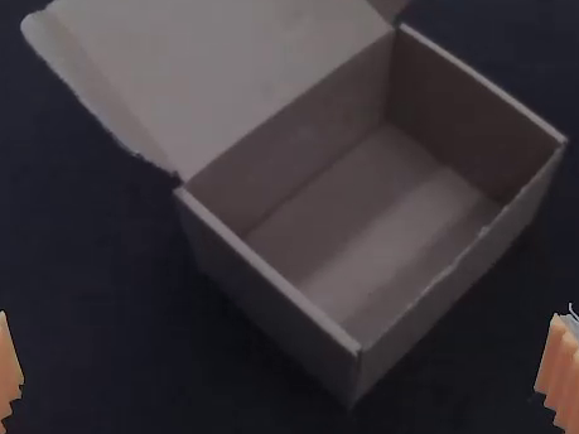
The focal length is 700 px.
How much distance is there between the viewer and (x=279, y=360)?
0.388 meters

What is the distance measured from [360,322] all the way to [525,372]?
0.103 m

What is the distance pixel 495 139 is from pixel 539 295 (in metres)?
0.100

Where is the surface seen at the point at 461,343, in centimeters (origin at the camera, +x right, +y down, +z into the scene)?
(10.0, 7.3, 38.9)

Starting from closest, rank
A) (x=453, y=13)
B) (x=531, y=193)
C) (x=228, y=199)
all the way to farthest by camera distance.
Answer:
(x=531, y=193)
(x=228, y=199)
(x=453, y=13)

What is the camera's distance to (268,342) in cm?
39.4

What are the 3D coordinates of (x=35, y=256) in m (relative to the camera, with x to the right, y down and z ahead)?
(-0.165, 0.026, 0.428)

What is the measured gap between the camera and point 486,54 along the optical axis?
1.668 ft

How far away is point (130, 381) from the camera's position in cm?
38.3

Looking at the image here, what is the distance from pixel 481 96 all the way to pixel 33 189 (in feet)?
0.988

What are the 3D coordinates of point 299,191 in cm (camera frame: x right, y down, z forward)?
(0.6, -1.6, 44.1)

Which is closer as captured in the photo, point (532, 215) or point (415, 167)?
point (532, 215)

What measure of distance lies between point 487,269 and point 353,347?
14.4 cm

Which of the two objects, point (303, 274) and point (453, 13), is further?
point (453, 13)

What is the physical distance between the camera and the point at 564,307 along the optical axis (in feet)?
1.299

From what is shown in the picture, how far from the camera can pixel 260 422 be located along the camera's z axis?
36.9 centimetres

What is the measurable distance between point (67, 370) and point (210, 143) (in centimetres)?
16.1

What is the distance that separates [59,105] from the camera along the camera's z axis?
49.5 cm

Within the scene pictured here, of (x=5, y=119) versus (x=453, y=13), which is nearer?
(x=5, y=119)

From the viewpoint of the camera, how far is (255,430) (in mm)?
366

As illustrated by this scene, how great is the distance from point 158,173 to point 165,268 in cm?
7.2

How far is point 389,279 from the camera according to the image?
409 millimetres

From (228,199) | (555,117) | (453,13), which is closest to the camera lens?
(228,199)
